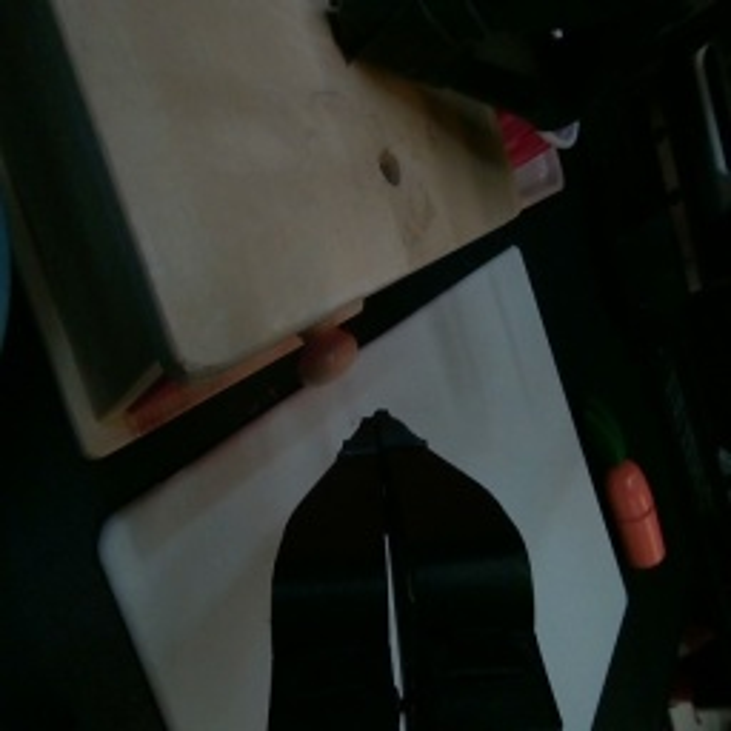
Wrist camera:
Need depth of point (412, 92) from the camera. It's 149 mm away.
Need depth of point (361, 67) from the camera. It's 131 mm away.
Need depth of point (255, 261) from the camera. It's 96 mm away.
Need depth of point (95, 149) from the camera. It's 79 mm away.
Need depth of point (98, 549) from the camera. It's 161 mm away.
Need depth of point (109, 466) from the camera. It's 168 mm away.
